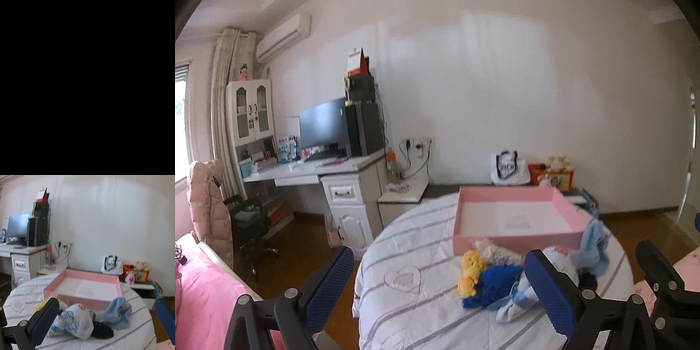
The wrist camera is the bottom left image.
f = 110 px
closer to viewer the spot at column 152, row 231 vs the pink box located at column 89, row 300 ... pink box located at column 89, row 300
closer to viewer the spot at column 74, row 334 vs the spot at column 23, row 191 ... spot at column 74, row 334
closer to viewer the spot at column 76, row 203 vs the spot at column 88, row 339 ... spot at column 88, row 339
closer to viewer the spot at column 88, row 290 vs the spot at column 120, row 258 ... spot at column 88, row 290
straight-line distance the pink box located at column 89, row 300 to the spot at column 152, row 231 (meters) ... 1.723
